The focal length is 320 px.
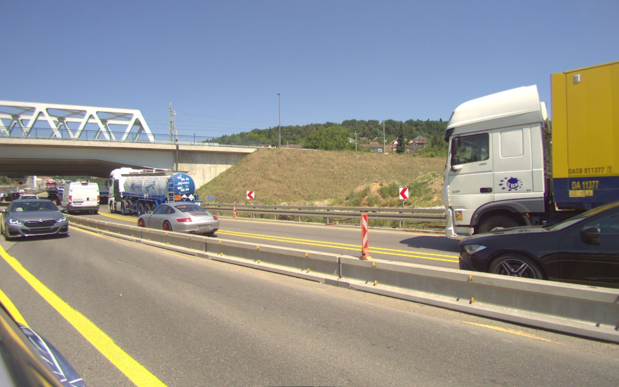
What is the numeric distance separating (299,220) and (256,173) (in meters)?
20.9

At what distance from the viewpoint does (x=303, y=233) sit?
13.0m

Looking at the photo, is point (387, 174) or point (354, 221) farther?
point (387, 174)

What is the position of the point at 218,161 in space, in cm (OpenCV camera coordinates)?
(-1216, -420, 4535)

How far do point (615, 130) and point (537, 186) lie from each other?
1626 mm

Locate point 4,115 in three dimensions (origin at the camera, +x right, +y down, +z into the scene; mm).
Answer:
(-54003, -13348, 57829)

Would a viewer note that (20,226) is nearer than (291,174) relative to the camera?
Yes

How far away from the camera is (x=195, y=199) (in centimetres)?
2016

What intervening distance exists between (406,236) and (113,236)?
1090 centimetres

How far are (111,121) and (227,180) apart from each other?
40.3m

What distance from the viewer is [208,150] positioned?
43950 millimetres

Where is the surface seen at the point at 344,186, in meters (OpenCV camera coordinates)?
(4.91, -0.64, 39.40)

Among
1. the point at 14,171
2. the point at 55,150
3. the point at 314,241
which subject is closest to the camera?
the point at 314,241

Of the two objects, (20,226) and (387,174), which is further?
(387,174)

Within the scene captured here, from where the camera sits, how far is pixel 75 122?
2432 inches

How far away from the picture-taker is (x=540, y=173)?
278 inches

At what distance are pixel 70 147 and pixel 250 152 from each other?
71.2 ft

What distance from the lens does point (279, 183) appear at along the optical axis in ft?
120

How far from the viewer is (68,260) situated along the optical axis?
7.95 metres

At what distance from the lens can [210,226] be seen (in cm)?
1079

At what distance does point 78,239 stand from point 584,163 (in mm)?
15318

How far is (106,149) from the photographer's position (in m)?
40.2

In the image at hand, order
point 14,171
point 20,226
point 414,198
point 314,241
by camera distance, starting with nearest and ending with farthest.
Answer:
point 314,241 < point 20,226 < point 414,198 < point 14,171
